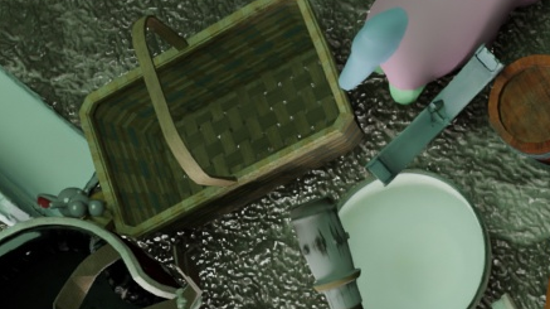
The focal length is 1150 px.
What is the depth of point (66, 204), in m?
1.05
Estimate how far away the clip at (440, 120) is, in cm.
95.3
